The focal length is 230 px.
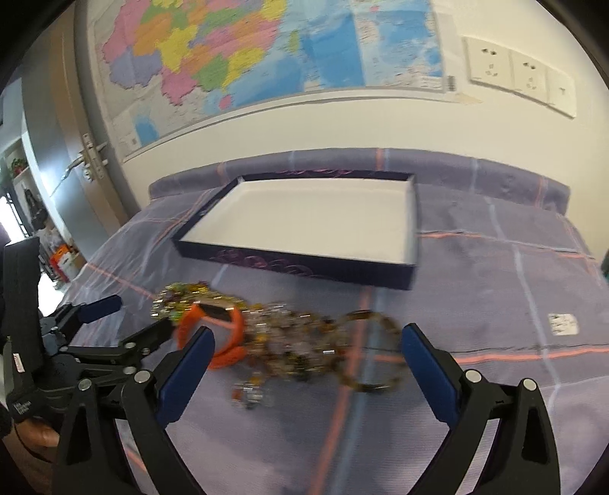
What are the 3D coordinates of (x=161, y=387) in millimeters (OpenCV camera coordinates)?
(-50, 43, 61)

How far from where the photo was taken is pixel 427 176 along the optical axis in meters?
0.337

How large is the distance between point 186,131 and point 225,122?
0.403 feet

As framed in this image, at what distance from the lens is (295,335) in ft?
0.545

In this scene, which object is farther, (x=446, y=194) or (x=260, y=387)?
(x=446, y=194)

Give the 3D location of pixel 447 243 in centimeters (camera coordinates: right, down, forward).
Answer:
(15.4, -2.3, 22.1)

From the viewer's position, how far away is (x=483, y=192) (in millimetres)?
309

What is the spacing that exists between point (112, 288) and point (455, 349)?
44.3 centimetres

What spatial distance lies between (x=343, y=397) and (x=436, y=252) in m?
0.169

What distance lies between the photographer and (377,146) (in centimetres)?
35.8

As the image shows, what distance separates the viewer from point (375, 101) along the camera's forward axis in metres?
0.305

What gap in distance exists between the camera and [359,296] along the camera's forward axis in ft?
0.651

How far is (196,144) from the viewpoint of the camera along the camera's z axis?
18.16 inches

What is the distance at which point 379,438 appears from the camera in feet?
0.361

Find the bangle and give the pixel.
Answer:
(375, 350)

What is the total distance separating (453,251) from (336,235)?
133mm

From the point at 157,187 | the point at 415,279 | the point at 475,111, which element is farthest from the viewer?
the point at 157,187

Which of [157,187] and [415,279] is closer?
[415,279]
